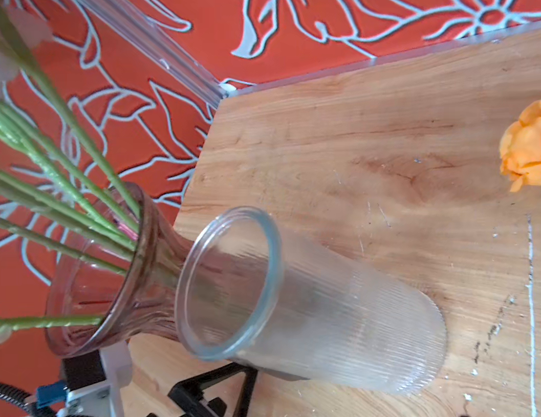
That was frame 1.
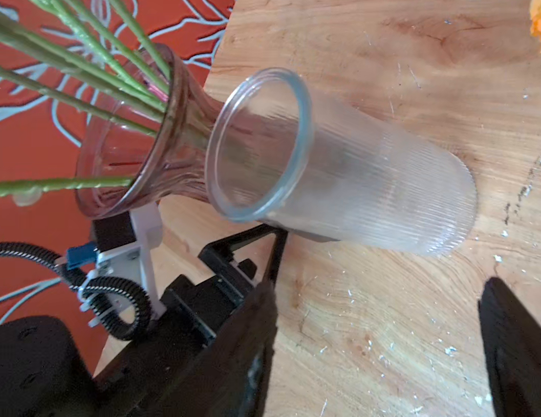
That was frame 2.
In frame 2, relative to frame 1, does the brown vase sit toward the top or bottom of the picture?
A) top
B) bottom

A) top

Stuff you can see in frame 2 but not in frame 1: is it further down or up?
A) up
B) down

B) down

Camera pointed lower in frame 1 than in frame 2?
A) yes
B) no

B) no

